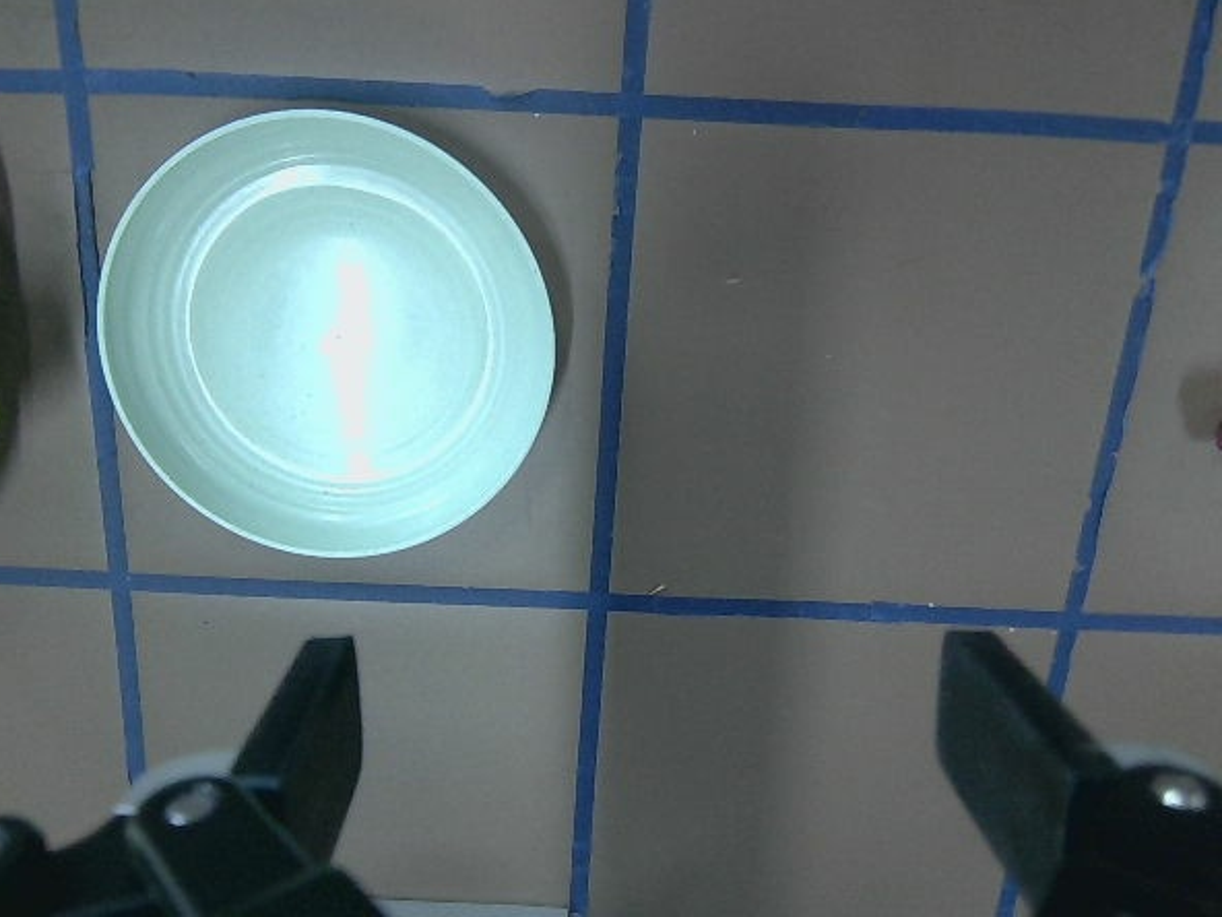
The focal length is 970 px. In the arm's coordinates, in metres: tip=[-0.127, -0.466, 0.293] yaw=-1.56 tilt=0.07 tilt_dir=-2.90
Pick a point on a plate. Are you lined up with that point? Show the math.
Plate: pixel (325, 317)
Going straight down, the gripper lands at: (606, 327)
Gap right in the picture ≈ -0.128 m
Gap up in the picture ≈ 0.008 m
Picture right, in the arm's axes = (cos(yaw), sin(yaw)) = (cos(-1.56), sin(-1.56)) = (0.011, -1.000)
Picture up, in the arm's axes = (-sin(yaw), cos(yaw)) = (1.000, 0.011)
Move = gap right × picture right + gap up × picture up = -0.128 × (0.011, -1.000) + 0.008 × (1.000, 0.011) = (0.007, 0.128) m
Goal = tip + move = (-0.127, -0.466) + (0.007, 0.128) = (-0.120, -0.338) m
Length of the move = √(0.007² + 0.128²) = 0.128 m
Lined up (within 0.02 m)? 0.128 ≥ 0.02, so no
